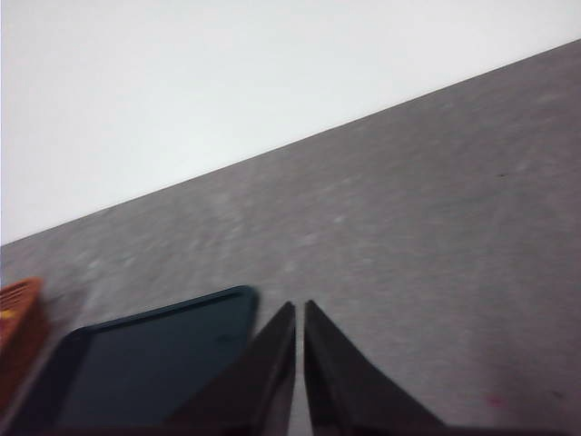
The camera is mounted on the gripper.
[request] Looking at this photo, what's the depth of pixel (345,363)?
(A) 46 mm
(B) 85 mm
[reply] B
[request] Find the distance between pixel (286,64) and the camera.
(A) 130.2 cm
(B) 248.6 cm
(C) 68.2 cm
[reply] C
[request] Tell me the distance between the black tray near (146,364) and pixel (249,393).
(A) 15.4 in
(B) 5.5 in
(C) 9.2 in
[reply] A
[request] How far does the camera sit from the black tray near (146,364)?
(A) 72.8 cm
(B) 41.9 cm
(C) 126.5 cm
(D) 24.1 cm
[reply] B
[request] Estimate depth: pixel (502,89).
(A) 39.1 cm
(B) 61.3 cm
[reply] B
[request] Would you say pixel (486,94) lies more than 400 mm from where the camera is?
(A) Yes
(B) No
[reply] A
